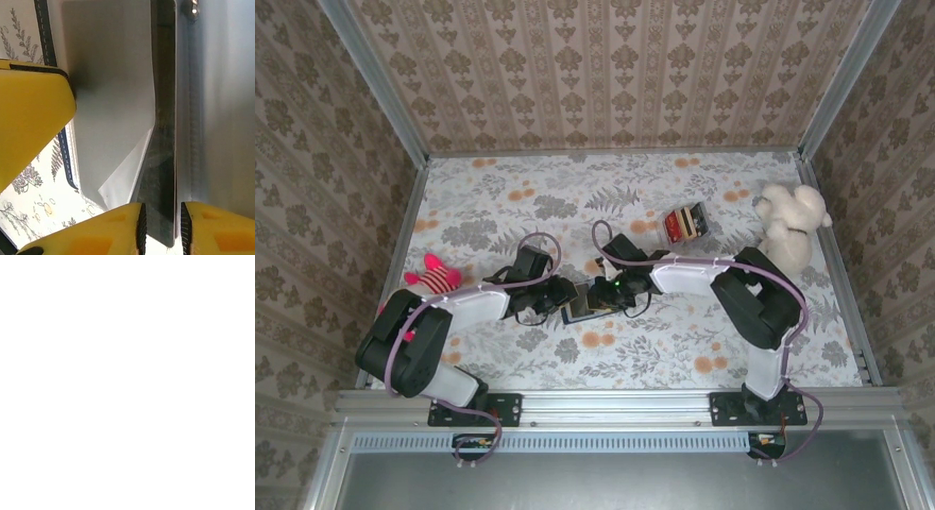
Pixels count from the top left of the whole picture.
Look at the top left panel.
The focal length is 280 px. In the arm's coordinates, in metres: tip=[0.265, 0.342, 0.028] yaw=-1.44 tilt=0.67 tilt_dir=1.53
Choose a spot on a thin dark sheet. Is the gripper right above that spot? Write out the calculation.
Thin dark sheet: at (162, 117)
Going straight down, the gripper lands at: (185, 194)
Error right in the image: about -0.010 m
Error up in the image: about 0.029 m
Image right, in the arm's axes = (cos(yaw), sin(yaw)) = (cos(-1.44), sin(-1.44)) = (0.130, -0.991)
Image up, in the arm's axes = (-sin(yaw), cos(yaw)) = (0.991, 0.130)
Move = error right * image right + error up * image up = -0.010 * (0.130, -0.991) + 0.029 * (0.991, 0.130) = (0.027, 0.014) m
Target = tip + move = (0.265, 0.342) + (0.027, 0.014) = (0.292, 0.356) m
Distance to move = sqrt(0.027^2 + 0.014^2) = 0.030 m
Lined up (within 0.02 m)? 0.030 >= 0.02, so no
